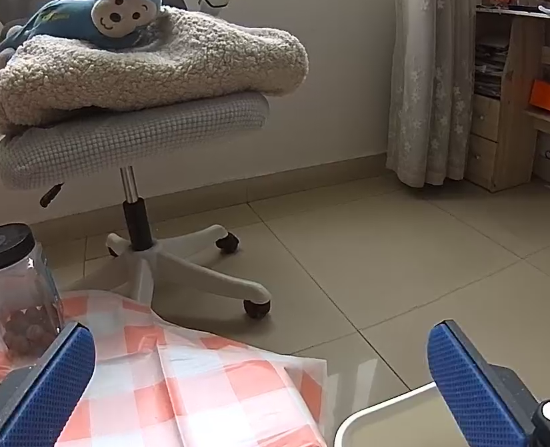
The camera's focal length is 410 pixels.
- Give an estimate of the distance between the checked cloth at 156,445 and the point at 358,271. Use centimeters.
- They're about 81.7 cm apart.
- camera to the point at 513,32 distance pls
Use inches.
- The depth is 48.6 in.
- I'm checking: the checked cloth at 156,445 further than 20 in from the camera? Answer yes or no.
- no
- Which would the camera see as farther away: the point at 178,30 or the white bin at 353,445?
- Looks like the point at 178,30.
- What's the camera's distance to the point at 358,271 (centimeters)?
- 109.6 cm from the camera.
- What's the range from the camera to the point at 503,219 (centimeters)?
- It's roughly 129.0 cm from the lens.
